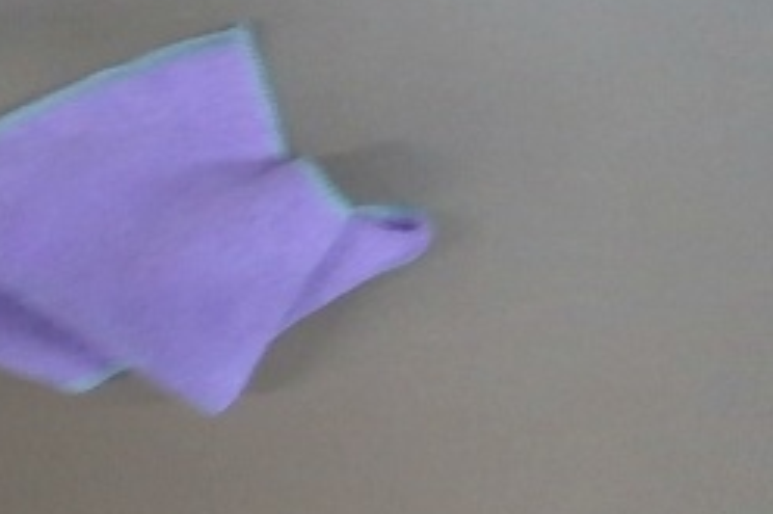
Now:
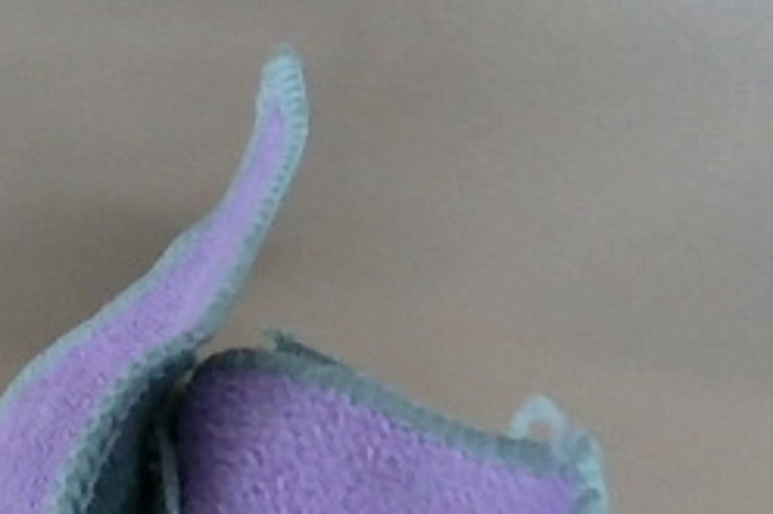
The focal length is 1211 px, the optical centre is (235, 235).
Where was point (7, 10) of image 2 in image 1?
out of view
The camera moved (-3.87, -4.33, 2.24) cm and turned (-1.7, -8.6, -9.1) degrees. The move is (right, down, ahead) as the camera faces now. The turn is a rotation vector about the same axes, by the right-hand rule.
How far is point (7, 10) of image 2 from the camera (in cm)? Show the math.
Match in image 1: out of view, so can't triangulate
Estimated depth ≈ 43.8 cm
